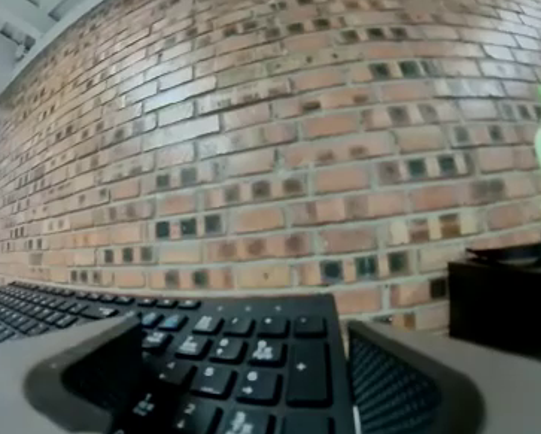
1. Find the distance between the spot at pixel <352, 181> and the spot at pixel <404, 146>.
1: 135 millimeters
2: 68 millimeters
1
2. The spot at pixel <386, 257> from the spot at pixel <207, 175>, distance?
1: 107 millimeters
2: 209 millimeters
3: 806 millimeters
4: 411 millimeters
4
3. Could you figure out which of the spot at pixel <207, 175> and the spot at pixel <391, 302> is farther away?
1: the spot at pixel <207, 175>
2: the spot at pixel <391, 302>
1
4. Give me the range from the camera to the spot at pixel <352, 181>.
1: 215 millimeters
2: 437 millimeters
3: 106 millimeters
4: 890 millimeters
2
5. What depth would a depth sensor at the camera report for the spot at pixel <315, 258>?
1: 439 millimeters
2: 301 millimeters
1
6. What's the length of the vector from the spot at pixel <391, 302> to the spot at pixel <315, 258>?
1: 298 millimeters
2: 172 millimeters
2
